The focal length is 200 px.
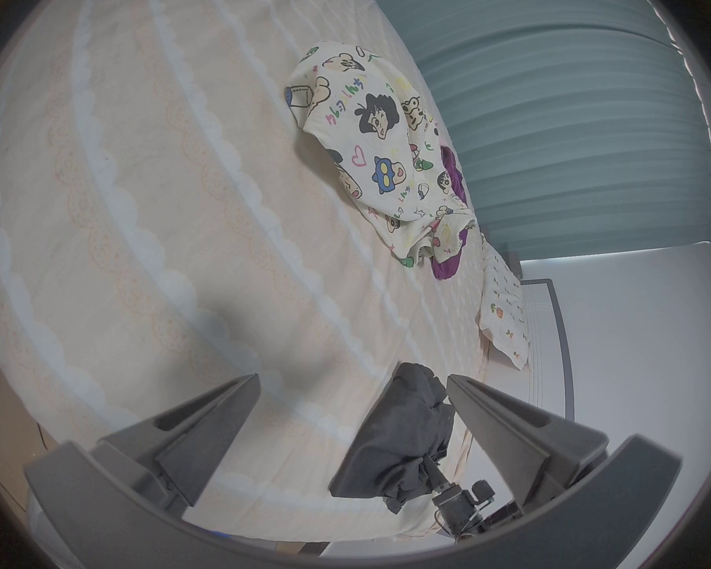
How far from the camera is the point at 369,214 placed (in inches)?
8.75

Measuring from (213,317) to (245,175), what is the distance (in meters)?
0.100

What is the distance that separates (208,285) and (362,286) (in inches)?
5.73

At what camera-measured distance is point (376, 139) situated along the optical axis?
178 millimetres

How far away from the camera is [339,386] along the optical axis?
0.181 metres

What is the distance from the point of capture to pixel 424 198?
0.305 metres

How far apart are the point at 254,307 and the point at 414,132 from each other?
288 mm

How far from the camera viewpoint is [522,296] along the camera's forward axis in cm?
107.6

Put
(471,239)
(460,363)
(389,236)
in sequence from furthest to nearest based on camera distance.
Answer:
(471,239)
(460,363)
(389,236)

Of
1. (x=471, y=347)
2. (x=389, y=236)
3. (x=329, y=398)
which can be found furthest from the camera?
(x=471, y=347)

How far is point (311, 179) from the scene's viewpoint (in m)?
0.171

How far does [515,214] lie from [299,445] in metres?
1.788

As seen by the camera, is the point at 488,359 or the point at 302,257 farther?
the point at 488,359

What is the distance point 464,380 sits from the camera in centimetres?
7.8

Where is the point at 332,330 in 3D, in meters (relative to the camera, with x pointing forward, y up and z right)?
(0.180, -0.041, -0.021)

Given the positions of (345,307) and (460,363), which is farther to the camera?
(460,363)

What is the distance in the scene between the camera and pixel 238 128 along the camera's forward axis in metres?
0.117

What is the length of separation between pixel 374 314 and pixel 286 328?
111 millimetres

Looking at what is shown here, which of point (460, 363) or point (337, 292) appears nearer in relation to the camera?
point (337, 292)

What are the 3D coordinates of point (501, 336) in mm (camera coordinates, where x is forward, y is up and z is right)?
(753, -228, 631)

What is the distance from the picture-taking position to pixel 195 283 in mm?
100

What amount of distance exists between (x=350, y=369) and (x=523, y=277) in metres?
1.611

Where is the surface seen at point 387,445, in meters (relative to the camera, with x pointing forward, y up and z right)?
(0.202, -0.190, 0.038)
